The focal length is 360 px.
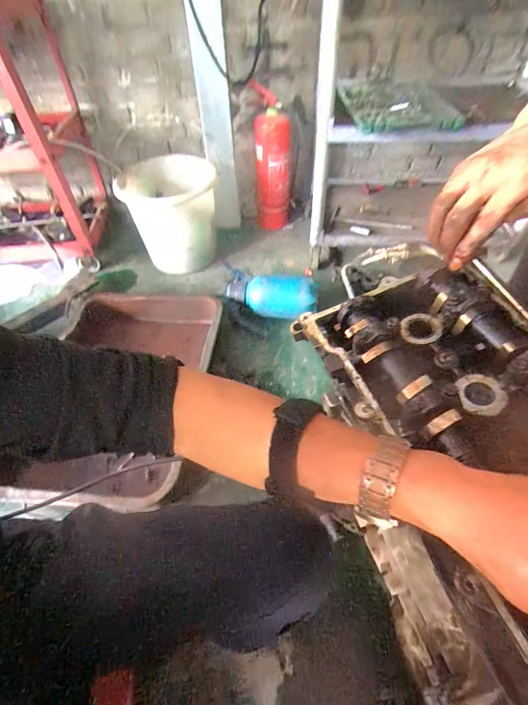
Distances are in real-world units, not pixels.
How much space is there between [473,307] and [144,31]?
4.087 feet

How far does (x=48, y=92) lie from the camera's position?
3.688 feet

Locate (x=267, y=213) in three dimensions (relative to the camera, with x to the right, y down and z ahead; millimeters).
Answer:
(16, -571, 1484)

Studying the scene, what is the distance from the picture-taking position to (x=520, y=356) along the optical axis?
302mm

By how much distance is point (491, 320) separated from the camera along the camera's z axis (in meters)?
0.348

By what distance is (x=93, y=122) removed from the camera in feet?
4.062

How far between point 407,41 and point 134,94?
38.75 inches

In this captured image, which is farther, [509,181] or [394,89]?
[394,89]

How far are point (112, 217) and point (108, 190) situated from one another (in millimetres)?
157

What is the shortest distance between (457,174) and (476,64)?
145.7 centimetres

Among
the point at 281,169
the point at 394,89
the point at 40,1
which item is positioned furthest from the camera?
the point at 281,169

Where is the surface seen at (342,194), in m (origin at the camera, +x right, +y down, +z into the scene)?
(0.323, -0.654, 1.495)

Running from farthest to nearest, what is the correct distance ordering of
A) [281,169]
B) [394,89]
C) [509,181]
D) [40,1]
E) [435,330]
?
[281,169], [394,89], [40,1], [435,330], [509,181]

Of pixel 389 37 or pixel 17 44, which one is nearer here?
pixel 17 44

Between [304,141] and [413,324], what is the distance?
1132mm

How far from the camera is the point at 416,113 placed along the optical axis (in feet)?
3.247

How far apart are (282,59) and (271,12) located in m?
0.124

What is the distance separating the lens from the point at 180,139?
1374mm

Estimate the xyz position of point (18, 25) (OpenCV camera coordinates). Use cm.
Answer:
(-63.0, -83.7, 92.6)

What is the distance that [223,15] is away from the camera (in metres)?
1.180

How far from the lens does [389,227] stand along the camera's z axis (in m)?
1.231

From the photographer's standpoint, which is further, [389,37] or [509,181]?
[389,37]

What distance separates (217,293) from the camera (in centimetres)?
115.3
